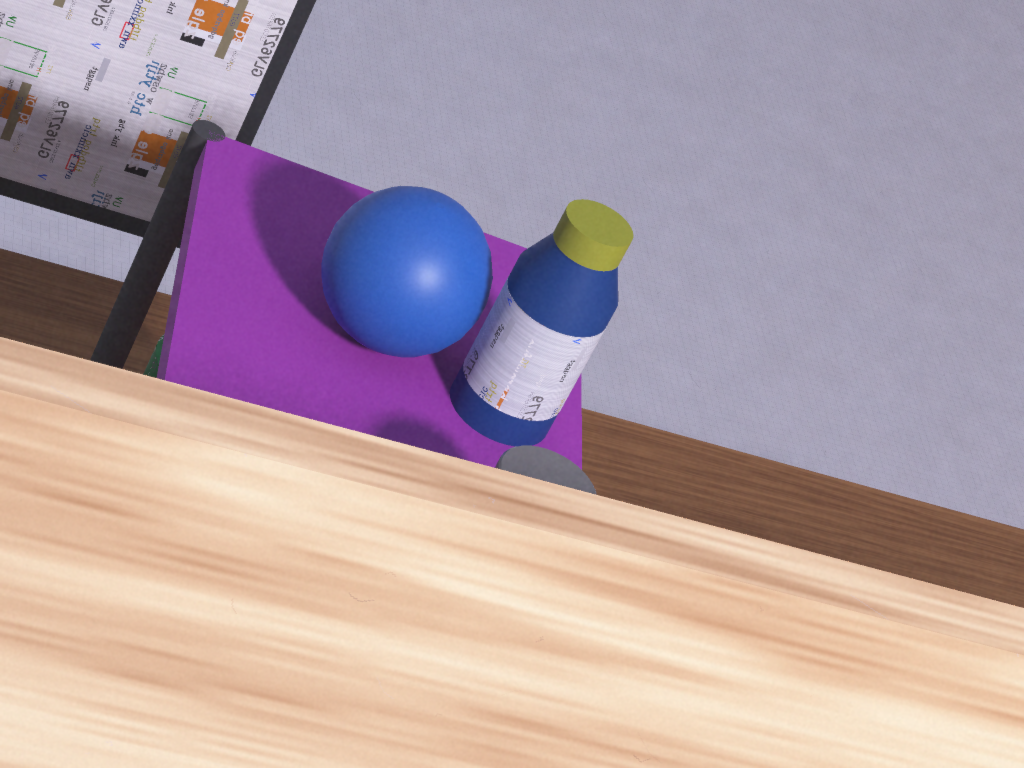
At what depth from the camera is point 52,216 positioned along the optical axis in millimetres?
2967

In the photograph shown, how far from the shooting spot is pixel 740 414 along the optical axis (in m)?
3.201

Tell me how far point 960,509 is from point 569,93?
70.3cm

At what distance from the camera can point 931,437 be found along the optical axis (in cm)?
332.2

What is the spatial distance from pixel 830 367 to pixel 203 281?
6.908 ft

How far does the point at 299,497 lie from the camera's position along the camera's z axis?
2.476ft

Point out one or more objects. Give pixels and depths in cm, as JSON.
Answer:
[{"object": "ball", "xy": [406, 271], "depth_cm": 126.1}]

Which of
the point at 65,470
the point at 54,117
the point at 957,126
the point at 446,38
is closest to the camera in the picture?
the point at 65,470

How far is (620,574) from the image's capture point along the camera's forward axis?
0.782 metres

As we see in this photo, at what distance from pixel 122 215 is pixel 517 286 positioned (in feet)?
1.429

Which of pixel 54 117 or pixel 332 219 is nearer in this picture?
pixel 332 219

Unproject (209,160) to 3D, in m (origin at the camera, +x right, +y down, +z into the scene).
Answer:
(-0.134, -0.099, 1.368)

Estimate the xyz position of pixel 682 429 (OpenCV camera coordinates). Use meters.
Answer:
(0.172, 0.046, 3.135)

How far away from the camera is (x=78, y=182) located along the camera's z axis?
5.339 ft

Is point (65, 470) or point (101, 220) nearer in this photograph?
point (65, 470)

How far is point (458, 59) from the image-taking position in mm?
3529

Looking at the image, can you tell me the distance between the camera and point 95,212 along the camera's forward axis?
1640 millimetres

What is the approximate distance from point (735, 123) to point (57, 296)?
198.9 centimetres
